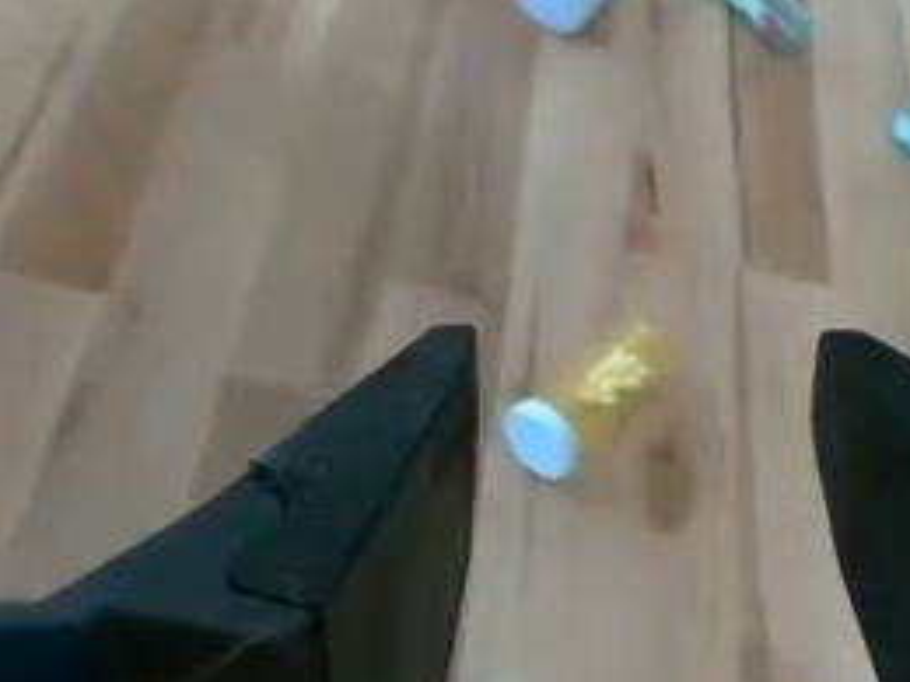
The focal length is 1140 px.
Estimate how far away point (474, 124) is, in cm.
45.5
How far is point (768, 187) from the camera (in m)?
0.480
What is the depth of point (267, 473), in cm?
7.3
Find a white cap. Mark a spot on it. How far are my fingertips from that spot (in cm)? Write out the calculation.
Where the fingertips would meet: pixel (668, 386), depth ~ 11.0 cm
White cap: pixel (537, 428), depth ~ 36.4 cm
Ahead = object depth - fingertip depth = 36.4 - 11.0 = 25.4 cm
Right of the fingertips ~ -1.9 cm
Down from the fingertips ~ 5.8 cm
Total distance = sqrt(ahead**2 + right**2 + down**2) = sqrt(25.4**2 + (-1.9)**2 + 5.8**2) = 26.1 cm
